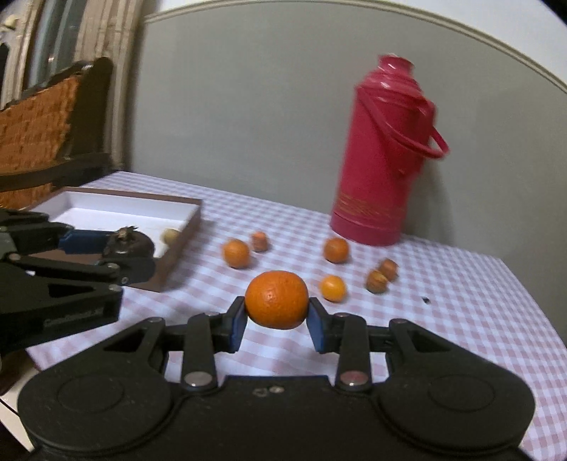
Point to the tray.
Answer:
[184, 223]

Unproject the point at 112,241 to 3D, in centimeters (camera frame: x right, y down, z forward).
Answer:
(-12.1, 0.1, 16.9)

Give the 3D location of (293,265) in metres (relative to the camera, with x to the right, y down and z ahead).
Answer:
(0.026, 0.037, 0.383)

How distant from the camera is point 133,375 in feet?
0.172

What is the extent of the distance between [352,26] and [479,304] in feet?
2.113

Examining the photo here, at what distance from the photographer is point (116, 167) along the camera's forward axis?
0.763m

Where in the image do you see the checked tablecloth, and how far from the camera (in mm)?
(460,301), 333 mm

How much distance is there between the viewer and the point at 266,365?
0.698ft

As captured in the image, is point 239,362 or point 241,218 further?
point 241,218

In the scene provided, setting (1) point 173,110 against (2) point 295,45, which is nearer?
(2) point 295,45

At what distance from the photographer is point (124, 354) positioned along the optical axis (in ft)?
0.201

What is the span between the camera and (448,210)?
54.0 centimetres

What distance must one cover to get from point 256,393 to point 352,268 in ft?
1.189

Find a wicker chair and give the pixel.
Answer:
[39, 120]

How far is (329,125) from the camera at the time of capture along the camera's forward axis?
0.570 meters

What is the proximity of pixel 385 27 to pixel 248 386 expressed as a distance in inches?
27.70

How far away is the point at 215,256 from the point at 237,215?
17.2cm

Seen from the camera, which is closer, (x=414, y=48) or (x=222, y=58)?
(x=414, y=48)

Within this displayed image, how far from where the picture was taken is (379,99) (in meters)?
0.382

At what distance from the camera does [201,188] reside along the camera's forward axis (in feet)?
2.192
